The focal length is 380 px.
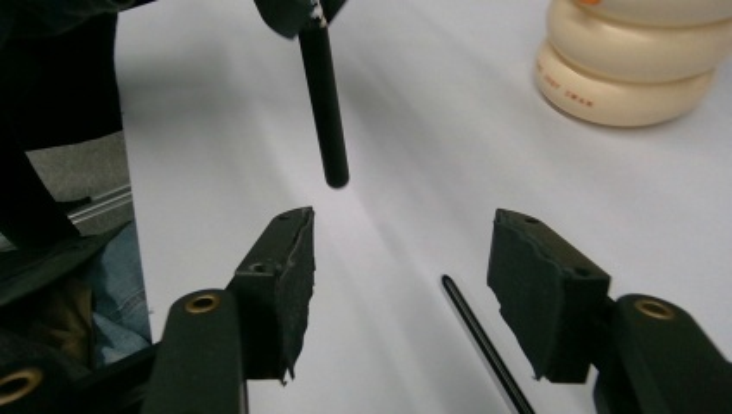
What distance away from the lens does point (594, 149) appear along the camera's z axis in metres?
0.232

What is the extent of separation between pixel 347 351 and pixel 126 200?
1.112 m

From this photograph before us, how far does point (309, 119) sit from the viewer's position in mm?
286

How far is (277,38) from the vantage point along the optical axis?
0.362 metres

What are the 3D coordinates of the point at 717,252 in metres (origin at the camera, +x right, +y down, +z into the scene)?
(0.173, 0.023, 0.183)

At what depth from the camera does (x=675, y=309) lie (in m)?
0.064

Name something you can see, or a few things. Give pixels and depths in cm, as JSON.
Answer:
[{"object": "thin black rod", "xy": [484, 345], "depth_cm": 17.2}]

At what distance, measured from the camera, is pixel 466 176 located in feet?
0.762

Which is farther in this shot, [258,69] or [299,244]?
[258,69]

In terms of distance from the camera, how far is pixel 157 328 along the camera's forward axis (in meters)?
0.200

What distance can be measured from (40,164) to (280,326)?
5.097ft

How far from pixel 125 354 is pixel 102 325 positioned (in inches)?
1.40

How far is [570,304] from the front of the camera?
70mm

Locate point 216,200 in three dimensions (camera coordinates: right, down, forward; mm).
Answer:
(-99, -4, 250)

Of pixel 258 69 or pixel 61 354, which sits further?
pixel 258 69

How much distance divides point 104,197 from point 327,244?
1131 millimetres

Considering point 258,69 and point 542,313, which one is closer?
point 542,313

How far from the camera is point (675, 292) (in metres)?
0.175
